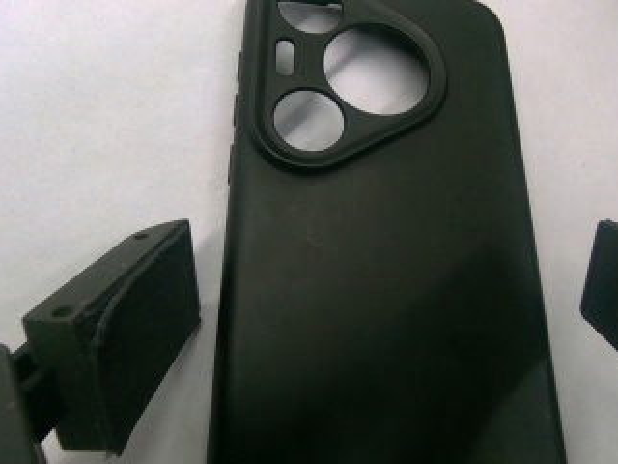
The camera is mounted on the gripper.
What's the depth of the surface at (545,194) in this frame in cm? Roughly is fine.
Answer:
12
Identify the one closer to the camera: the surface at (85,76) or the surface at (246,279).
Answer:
surface at (246,279)
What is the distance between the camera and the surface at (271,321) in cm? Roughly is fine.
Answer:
9
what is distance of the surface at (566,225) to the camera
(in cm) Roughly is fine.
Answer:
12
